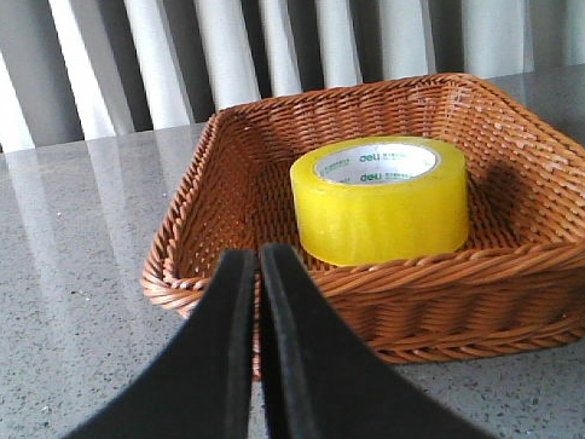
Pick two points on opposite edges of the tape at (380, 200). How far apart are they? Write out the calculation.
Physical size ~ 10.5 cm
Opposite edges: (295, 210), (466, 188)
Apparent size = sqrt((466 - 295)**2 + (210 - 188)**2) = 172 px
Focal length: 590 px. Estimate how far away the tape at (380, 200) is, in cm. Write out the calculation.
Distance from the camera = focal length * physical size / apparent size = 590 * 10.5 / 172 = 36.0 cm
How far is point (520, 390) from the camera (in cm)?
26.8
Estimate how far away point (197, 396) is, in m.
0.067
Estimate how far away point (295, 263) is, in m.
0.100
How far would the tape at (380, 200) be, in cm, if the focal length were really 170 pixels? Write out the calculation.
Distance from the camera = focal length * physical size / apparent size = 170 * 10.5 / 172 = 10.4 cm
